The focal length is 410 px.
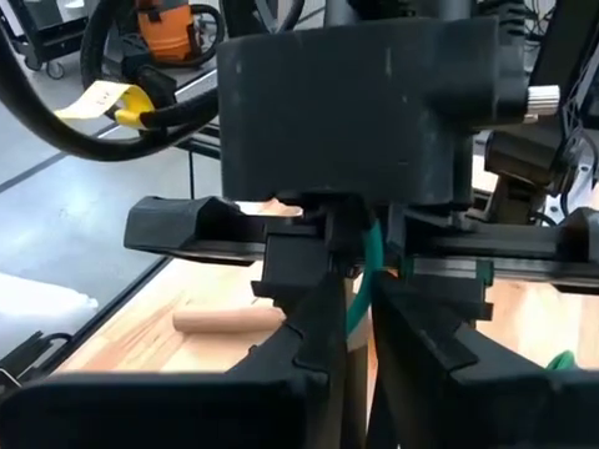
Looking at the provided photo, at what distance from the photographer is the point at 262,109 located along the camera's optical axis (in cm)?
8.1

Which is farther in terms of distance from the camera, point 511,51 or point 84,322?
point 84,322

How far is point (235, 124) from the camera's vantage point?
0.279ft

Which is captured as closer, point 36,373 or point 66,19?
point 36,373

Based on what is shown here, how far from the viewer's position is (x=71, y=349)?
0.434 metres

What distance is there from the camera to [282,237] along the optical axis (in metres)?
0.132

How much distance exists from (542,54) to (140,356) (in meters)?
0.486

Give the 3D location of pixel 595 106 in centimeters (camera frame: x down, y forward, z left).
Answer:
(-65.2, 213.5, -164.0)

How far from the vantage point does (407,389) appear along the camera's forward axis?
7.7cm

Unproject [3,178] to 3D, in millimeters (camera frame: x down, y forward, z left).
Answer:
(-250, 2262, 1624)

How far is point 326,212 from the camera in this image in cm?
12.6

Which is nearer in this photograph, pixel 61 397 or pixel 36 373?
pixel 61 397

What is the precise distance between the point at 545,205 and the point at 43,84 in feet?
11.906

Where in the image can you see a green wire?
(366, 271)

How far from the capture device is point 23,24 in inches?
120.38

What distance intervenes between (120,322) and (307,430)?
0.474 m

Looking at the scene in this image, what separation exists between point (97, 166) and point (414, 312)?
98.40 inches

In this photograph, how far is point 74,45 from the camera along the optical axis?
3.248m
